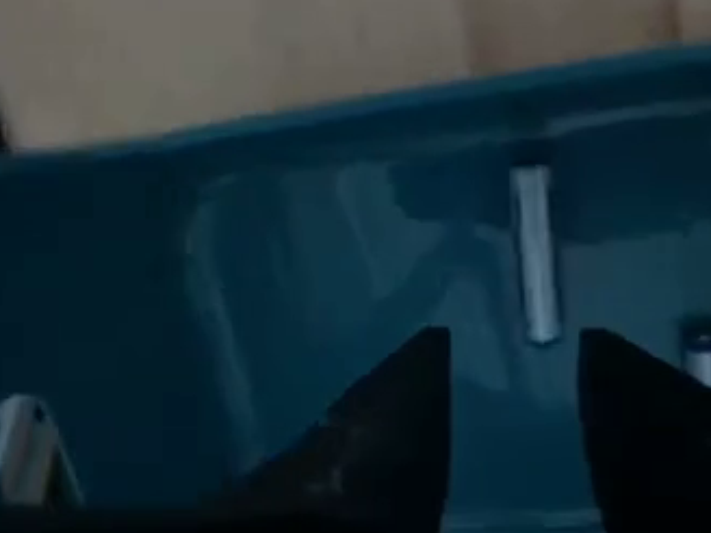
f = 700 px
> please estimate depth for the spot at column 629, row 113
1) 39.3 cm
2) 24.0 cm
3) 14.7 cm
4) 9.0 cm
3)
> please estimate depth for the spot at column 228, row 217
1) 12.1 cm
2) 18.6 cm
2)
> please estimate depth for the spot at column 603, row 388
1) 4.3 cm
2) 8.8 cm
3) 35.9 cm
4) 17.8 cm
2)
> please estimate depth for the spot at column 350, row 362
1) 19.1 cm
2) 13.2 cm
1)
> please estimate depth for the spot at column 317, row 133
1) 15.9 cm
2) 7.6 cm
1)
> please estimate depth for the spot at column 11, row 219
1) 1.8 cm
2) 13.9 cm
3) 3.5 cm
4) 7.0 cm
2)
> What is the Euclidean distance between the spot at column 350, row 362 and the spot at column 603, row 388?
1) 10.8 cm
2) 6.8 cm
1)
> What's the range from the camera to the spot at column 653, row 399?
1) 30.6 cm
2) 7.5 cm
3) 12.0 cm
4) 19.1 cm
2)
